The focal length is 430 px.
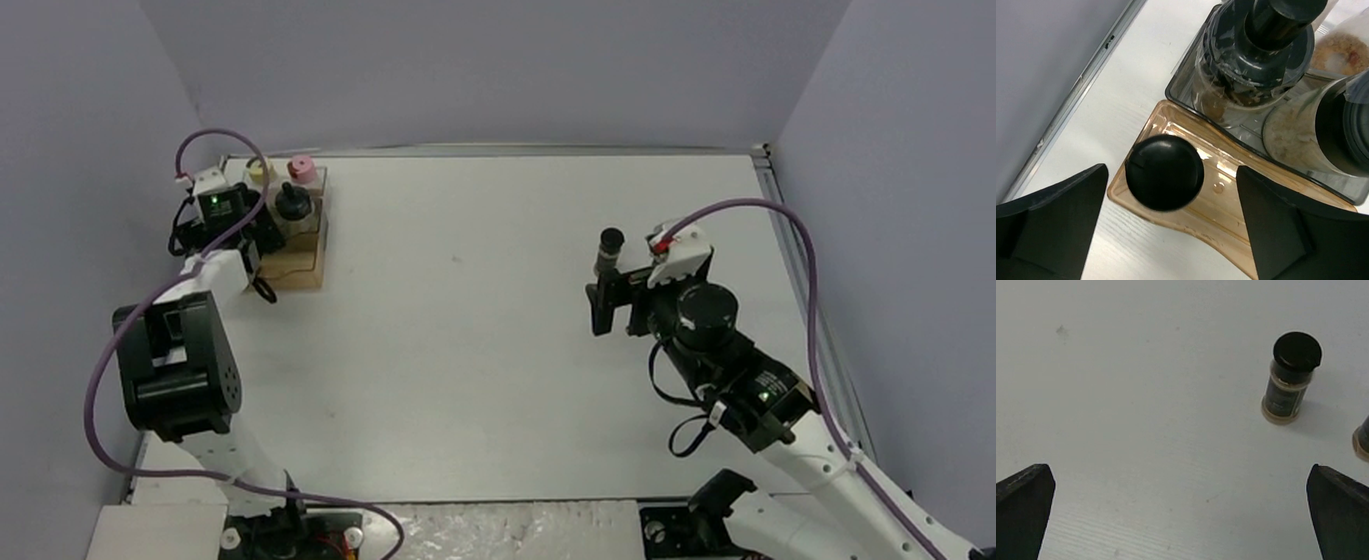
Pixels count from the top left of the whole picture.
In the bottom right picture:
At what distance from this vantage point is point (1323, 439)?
434 millimetres

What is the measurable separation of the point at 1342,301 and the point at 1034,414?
38.4 cm

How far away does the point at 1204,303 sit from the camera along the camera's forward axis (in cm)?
52.1

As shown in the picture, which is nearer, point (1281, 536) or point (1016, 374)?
point (1281, 536)

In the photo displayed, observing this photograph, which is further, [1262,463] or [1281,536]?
[1262,463]

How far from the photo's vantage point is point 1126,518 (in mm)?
406

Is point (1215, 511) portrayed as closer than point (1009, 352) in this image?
Yes

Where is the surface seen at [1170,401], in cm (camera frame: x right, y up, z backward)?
(-1.3, 2.0, -46.1)

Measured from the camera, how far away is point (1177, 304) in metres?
0.52

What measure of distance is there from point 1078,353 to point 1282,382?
0.24m

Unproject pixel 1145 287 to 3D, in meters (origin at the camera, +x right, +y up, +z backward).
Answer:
(-0.047, 0.167, -0.536)

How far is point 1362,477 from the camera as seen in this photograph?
415mm

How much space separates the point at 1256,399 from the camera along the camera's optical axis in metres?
0.46

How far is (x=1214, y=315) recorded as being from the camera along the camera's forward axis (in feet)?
1.68

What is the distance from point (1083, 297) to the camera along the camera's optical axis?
0.53 meters

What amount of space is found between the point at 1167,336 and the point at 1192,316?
42mm

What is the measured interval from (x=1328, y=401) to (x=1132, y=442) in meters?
0.21
